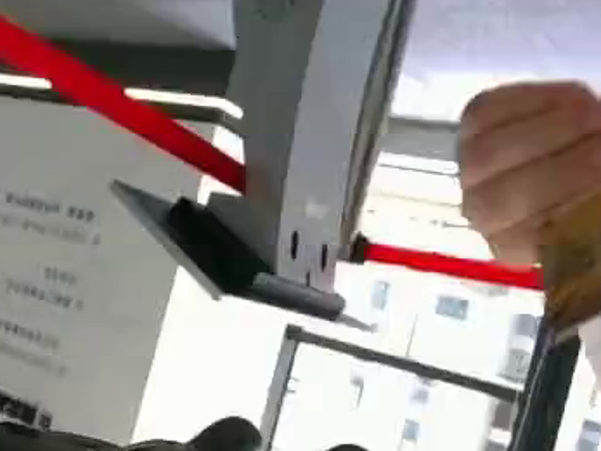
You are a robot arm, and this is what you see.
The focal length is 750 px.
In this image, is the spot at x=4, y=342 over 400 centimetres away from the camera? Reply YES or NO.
NO

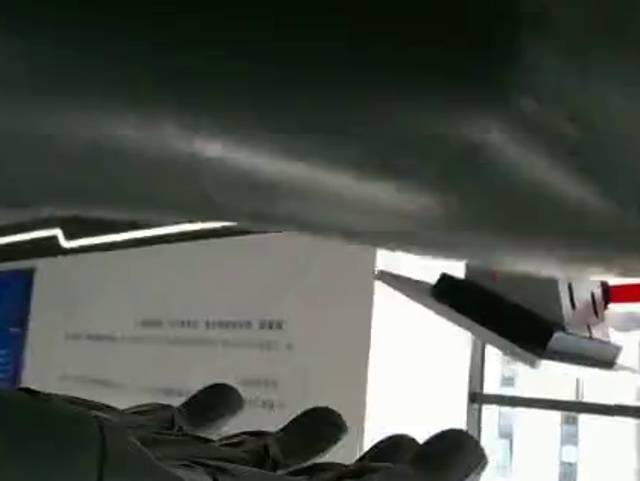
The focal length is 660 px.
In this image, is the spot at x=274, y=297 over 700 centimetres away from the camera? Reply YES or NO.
NO

